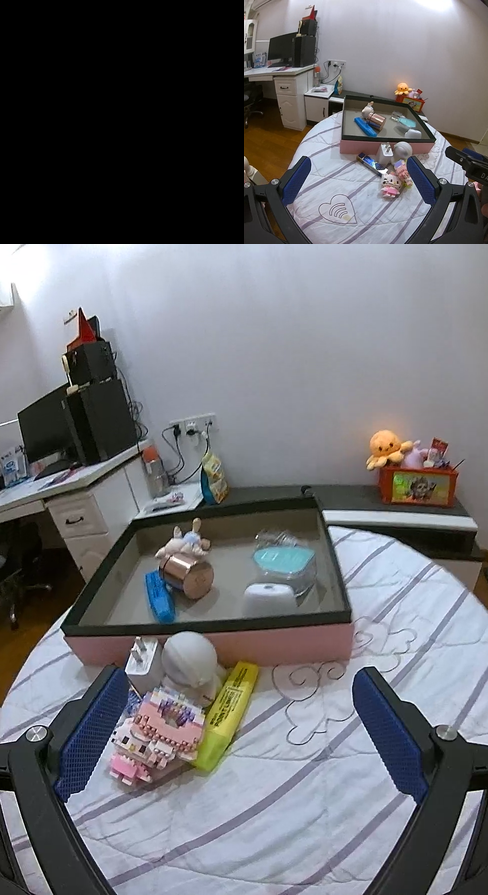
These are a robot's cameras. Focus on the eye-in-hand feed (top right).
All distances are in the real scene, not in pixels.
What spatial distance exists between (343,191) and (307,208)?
80mm

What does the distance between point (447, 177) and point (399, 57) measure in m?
1.363

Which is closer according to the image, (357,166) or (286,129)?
(357,166)

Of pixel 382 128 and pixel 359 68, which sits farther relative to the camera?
pixel 359 68

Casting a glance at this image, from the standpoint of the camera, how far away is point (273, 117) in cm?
132.3

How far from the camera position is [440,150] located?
350 mm

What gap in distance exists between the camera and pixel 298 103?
3.437ft

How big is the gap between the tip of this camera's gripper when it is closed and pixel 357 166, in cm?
13.8

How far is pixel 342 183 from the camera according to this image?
207 millimetres

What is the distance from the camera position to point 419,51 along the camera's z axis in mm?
1148

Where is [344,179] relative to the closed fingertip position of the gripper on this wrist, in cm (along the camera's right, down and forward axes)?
(-3.3, 8.3, 8.6)

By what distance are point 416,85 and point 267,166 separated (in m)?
1.979

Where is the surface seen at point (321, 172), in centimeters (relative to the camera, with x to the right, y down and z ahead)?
(-9.2, 10.6, 21.5)

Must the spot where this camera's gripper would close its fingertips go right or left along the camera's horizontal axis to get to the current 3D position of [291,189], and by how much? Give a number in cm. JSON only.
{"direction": "left", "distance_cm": 4.3}

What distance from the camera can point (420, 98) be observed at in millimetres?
1367

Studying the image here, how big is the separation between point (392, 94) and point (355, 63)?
2.048 ft

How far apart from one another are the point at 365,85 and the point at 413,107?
65.8 centimetres

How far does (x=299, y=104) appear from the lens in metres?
1.066

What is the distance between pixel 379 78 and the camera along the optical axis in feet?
4.544

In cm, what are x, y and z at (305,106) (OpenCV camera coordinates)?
(-70.2, -18.1, 121.2)

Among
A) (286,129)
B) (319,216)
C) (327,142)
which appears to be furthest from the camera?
(286,129)

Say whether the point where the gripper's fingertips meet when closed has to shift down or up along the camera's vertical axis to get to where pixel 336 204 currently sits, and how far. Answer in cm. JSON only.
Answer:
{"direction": "down", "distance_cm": 11.3}

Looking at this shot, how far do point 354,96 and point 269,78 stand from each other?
110.3 centimetres

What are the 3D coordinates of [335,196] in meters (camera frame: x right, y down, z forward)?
(-0.055, 0.140, 0.179)

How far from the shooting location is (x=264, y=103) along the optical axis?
4.946 feet

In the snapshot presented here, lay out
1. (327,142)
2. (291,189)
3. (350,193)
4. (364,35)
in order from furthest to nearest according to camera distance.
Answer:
1. (364,35)
2. (327,142)
3. (350,193)
4. (291,189)
